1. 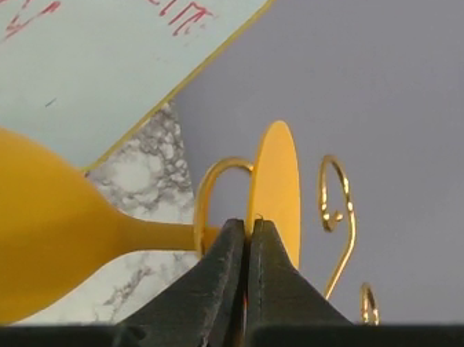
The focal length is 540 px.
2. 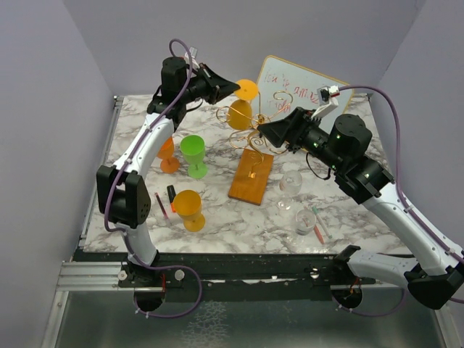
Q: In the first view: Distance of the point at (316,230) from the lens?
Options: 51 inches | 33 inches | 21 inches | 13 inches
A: 33 inches
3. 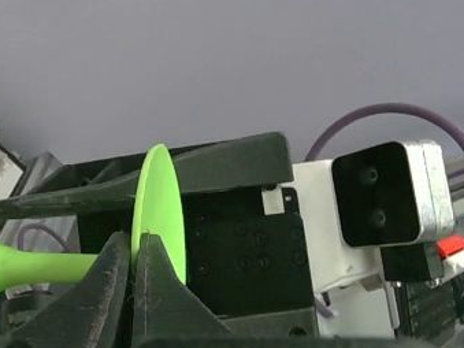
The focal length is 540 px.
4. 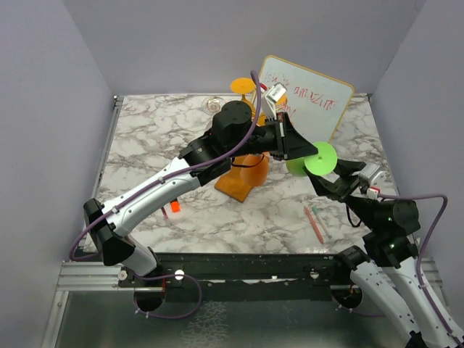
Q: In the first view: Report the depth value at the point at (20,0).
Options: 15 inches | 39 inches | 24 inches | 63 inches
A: 15 inches
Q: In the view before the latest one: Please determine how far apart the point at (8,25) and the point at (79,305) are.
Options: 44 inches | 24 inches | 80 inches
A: 24 inches
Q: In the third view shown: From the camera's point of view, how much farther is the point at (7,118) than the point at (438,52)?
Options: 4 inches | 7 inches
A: 4 inches
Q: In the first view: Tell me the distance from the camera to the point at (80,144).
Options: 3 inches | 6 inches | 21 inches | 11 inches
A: 21 inches
